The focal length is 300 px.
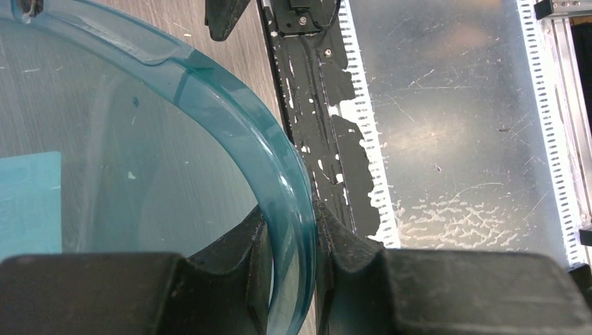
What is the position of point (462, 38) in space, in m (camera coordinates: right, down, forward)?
(0.276, -0.218, 0.495)

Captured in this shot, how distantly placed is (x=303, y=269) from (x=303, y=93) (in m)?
0.322

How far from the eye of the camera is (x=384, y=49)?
0.452m

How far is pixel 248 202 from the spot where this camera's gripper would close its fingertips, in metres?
0.245

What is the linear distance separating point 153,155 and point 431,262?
0.372m

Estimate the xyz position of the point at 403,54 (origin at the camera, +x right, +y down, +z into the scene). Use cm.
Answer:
(16.6, -17.7, 46.0)

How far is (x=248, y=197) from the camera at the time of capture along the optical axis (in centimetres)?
38.6

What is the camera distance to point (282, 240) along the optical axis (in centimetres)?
12.4

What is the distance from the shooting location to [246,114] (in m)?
0.111

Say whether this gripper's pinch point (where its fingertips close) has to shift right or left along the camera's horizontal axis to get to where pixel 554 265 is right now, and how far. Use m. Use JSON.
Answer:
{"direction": "right", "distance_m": 0.031}

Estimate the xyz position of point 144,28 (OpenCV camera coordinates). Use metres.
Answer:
(-0.059, -0.055, 0.117)

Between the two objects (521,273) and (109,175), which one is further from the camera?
(109,175)

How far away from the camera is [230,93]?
0.111 metres

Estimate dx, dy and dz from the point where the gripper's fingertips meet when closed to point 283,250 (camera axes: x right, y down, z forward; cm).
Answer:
(-0.3, 1.6, -2.5)

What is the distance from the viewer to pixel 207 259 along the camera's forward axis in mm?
75

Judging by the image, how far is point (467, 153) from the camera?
0.486m

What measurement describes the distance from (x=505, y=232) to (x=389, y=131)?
274 millimetres

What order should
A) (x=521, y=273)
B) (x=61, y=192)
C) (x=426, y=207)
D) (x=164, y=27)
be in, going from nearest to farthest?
(x=521, y=273)
(x=61, y=192)
(x=164, y=27)
(x=426, y=207)

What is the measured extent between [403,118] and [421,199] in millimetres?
127

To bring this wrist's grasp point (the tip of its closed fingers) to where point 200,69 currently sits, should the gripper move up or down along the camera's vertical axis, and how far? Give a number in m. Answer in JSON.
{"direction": "up", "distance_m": 0.055}

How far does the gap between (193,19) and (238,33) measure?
0.188ft

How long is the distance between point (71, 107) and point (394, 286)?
1.328 feet

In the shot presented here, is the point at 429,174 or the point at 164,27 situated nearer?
the point at 164,27

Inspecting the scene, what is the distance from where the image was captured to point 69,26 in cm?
12.1

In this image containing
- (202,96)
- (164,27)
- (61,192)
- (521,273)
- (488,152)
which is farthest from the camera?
(488,152)

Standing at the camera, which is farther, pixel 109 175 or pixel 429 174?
pixel 429 174

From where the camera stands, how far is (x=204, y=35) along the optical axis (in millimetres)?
379
